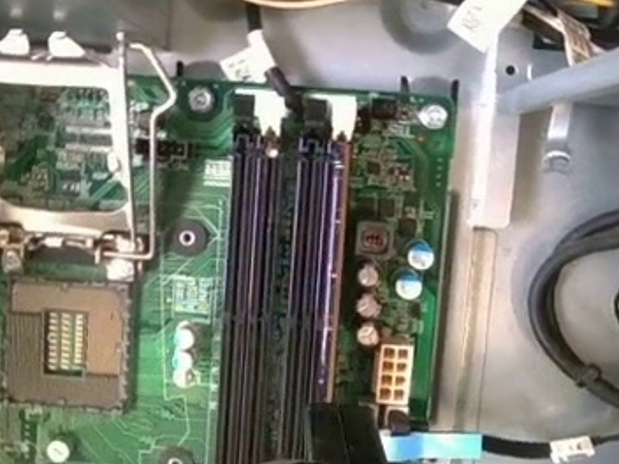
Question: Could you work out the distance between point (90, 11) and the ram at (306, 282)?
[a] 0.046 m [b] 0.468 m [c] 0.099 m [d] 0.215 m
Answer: c

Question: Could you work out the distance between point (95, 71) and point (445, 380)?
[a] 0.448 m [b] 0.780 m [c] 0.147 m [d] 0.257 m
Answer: c

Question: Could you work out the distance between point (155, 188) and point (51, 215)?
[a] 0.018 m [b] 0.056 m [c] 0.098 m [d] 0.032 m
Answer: d

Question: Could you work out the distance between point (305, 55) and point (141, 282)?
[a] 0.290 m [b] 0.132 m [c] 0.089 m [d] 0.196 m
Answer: c

